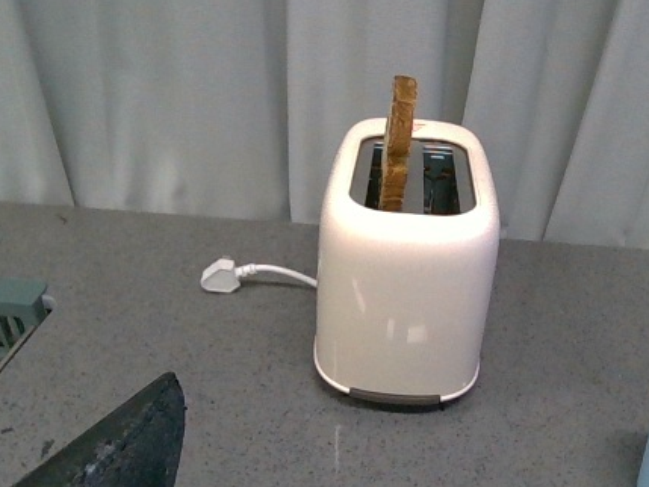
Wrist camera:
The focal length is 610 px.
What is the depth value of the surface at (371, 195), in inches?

Maybe 18.0 inches.

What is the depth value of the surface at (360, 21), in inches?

Maybe 24.1 inches.

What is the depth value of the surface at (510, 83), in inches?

Maybe 24.1 inches.

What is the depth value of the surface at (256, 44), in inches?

Maybe 25.5 inches.

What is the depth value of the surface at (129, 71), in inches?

Maybe 27.0 inches.

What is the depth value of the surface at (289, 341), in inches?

Maybe 21.5 inches.

